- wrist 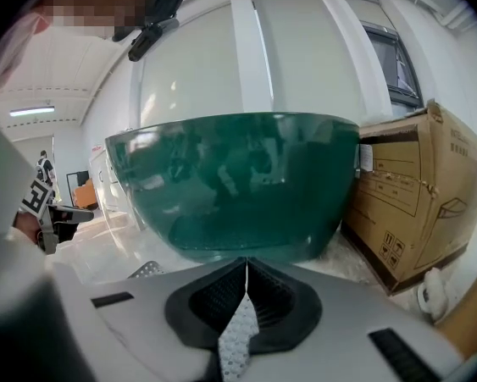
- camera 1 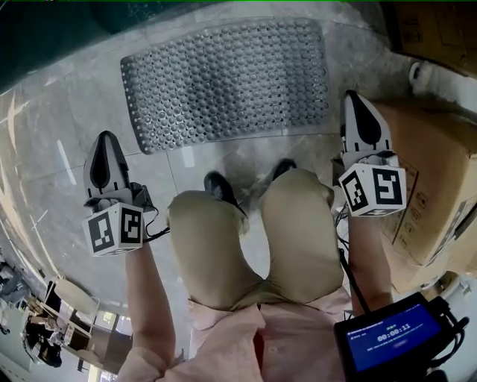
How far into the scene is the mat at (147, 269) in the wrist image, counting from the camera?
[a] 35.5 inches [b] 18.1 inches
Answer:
b
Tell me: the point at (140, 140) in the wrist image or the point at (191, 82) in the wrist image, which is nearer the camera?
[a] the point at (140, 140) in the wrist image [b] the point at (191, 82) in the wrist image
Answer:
a
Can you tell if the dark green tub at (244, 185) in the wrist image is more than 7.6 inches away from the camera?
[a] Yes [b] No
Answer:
a
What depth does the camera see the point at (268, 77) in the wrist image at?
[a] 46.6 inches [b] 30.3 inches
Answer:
b
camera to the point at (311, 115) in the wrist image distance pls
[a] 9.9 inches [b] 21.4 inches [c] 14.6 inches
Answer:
a
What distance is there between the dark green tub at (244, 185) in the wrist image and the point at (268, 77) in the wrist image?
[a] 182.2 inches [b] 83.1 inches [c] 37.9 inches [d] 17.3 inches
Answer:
c
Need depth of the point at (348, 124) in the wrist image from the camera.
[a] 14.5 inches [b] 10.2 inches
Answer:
b
